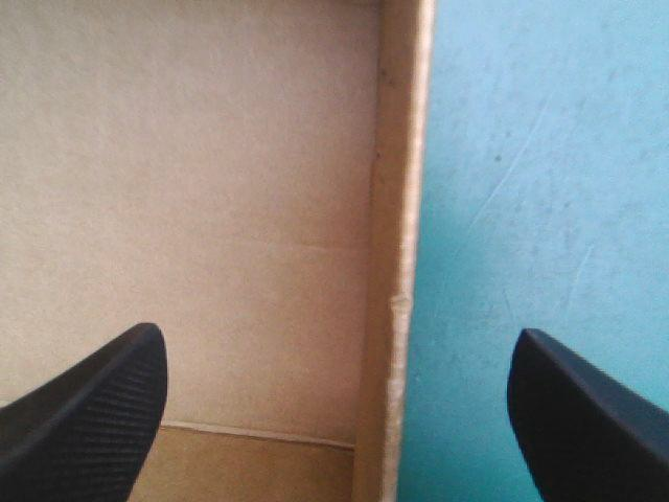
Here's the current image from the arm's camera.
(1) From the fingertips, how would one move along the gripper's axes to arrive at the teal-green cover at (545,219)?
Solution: Right by 7.9 cm, up by 0.6 cm and forward by 8.3 cm
